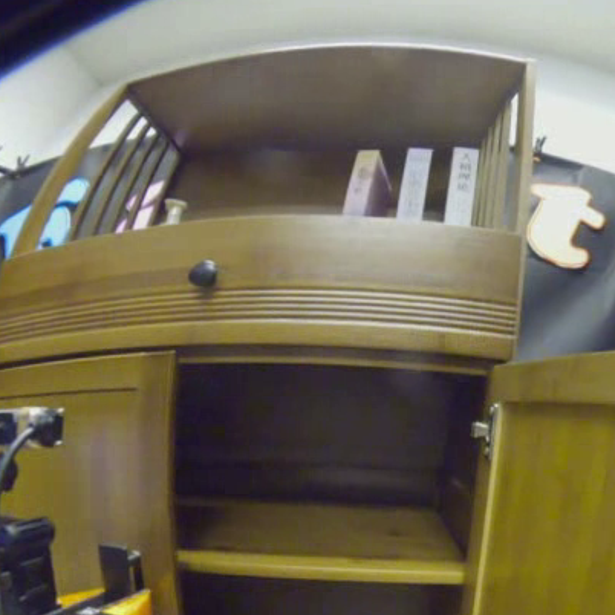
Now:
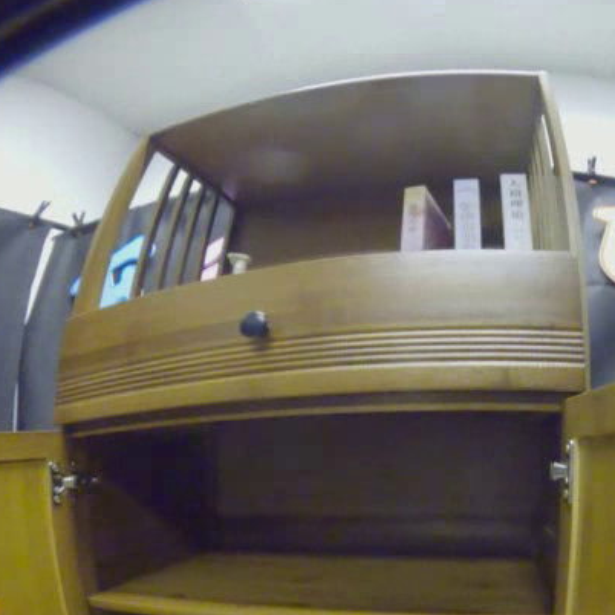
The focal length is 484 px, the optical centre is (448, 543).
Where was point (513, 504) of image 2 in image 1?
[422, 456]
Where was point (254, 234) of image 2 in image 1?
[193, 182]
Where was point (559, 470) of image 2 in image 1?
[480, 429]
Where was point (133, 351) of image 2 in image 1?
[73, 292]
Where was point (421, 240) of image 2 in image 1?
[364, 202]
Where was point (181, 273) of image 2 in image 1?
[118, 216]
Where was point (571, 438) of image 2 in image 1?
[495, 401]
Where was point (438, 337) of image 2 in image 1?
[382, 299]
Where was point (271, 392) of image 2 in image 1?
[210, 339]
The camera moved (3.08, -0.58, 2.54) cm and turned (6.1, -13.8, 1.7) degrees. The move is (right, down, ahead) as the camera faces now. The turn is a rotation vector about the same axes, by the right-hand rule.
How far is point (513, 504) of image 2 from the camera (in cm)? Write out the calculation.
Same point in image 1: (422, 456)
Lens distortion: too large to triangulate
Depth ≈ 61.8 cm
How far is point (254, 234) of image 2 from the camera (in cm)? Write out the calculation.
Same point in image 1: (193, 182)
Lens distortion: too large to triangulate
Depth ≈ 57.3 cm
